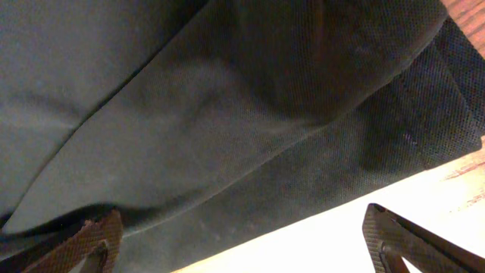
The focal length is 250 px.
Where's the garment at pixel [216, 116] relative to the claw, left or right?
A: right
B: left
=> B: left
How much should the hand move up or down, in its own frame, to line up with the garment?
A: 1 inch down
B: 1 inch up
=> B: 1 inch up
How far does the camera sit from the garment?
A: 3 inches
B: 9 inches
C: 15 inches
D: 5 inches
=> D: 5 inches
